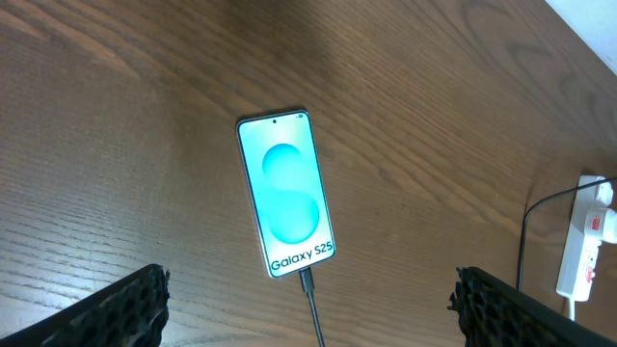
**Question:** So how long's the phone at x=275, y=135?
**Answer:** Probably 145 mm.

